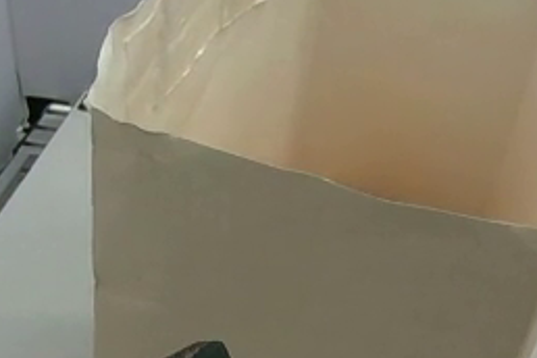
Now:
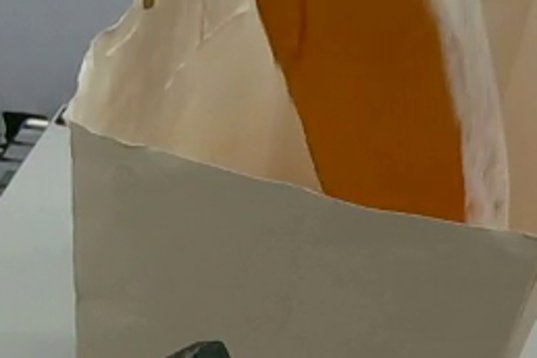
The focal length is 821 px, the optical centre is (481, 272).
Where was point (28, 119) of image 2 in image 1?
[50, 104]
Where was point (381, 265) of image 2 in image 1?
[402, 257]
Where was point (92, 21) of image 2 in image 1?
[115, 8]
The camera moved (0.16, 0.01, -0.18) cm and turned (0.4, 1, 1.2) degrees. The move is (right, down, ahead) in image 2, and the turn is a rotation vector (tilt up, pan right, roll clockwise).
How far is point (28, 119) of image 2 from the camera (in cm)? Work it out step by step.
In image 1: (50, 104)
Lens distortion: too large to triangulate
Depth by eye ≈ 75.7 cm
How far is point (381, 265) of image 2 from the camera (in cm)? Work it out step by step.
In image 1: (402, 257)
Lens distortion: small
Without the rotation = (402, 257) rotated by (-0.4, -1, -1.2) degrees = (387, 265)
Shift in x = 387 − 381 = 6 px, too small to triangulate
Depth by eye ≈ 20.2 cm
